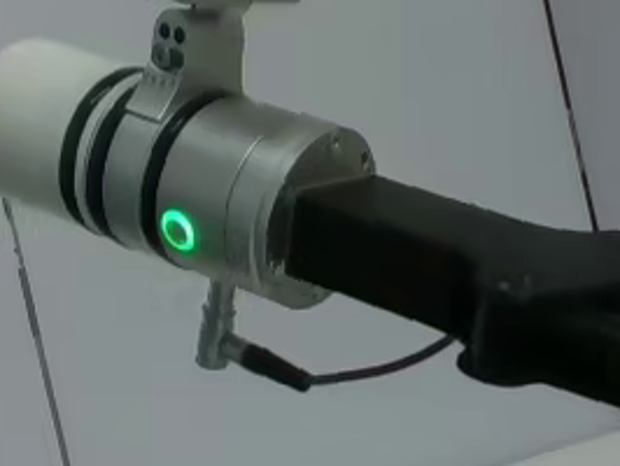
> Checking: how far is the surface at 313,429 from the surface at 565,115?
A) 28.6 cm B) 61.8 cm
A)
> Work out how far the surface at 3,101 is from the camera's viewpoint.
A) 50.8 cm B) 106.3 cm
A)
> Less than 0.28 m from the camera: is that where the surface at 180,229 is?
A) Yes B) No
B)
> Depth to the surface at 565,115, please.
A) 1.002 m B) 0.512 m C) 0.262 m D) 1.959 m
A)
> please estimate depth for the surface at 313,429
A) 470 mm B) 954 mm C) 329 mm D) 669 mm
B)
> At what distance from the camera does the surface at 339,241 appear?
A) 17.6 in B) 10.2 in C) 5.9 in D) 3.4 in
A)
